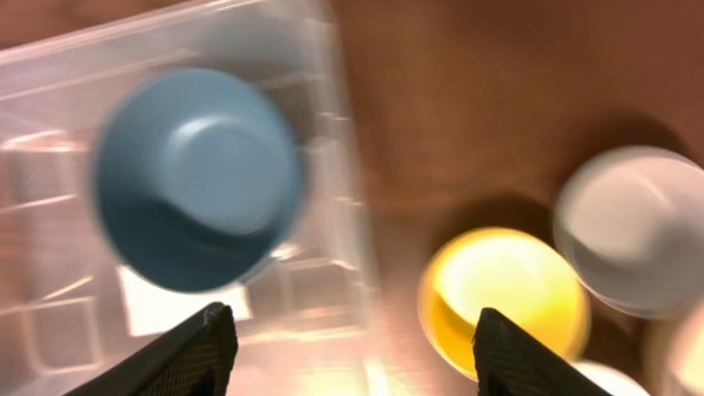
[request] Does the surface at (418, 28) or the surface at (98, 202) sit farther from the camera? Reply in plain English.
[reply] It would be the surface at (418, 28).
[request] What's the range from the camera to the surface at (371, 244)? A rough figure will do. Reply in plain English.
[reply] It's 14 inches away.
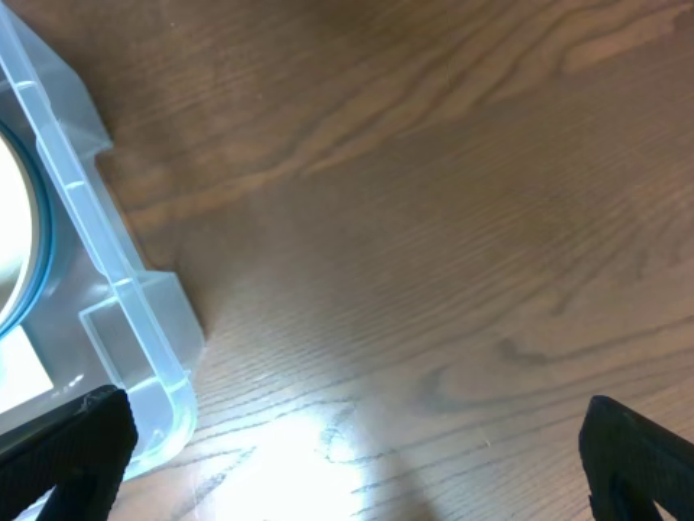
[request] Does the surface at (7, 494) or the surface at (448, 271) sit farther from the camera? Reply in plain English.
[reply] It would be the surface at (448, 271).
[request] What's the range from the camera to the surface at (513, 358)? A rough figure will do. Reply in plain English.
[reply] It's 15 inches away.
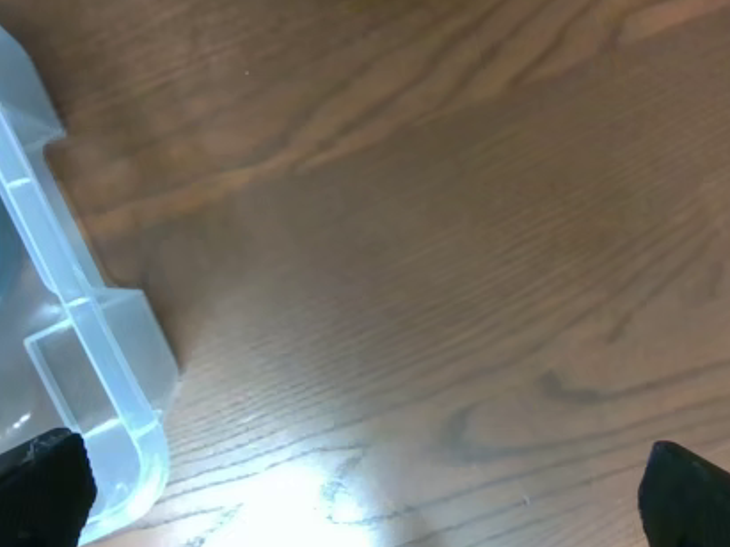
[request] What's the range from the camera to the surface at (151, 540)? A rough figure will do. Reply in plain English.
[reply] It's 14 inches away.
